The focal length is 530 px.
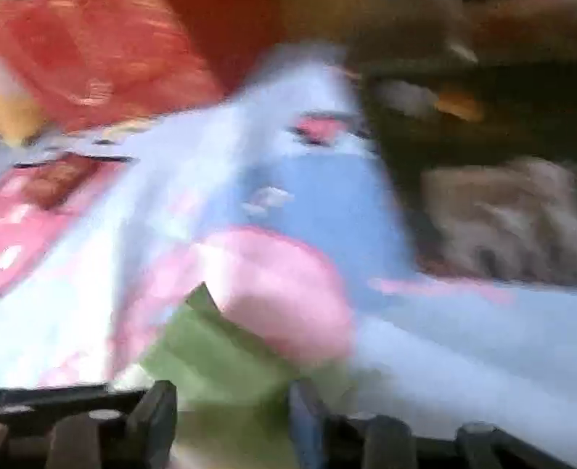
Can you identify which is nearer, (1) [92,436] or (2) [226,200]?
(1) [92,436]

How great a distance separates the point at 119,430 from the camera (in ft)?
0.306

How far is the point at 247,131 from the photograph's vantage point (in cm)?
31.8

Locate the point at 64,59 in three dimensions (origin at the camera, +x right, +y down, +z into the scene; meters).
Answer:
(-0.187, -0.152, 0.416)

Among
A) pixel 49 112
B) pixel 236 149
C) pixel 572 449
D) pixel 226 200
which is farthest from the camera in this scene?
pixel 49 112

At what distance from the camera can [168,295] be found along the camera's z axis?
0.790 ft

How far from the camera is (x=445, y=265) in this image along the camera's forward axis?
0.605 feet

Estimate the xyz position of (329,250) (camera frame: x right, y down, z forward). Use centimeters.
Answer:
(1.6, 0.6, 21.9)

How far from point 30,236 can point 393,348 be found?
286 mm

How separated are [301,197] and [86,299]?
0.124 meters

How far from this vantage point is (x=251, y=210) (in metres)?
0.259

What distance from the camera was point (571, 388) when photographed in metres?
0.137

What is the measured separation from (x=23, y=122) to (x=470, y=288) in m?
0.507

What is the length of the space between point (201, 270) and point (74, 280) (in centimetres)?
9.3

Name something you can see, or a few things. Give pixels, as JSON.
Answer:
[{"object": "green packet", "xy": [221, 359]}]

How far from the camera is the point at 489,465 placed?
0.250ft

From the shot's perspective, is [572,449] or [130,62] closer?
[572,449]

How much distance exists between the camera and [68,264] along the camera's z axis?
302mm
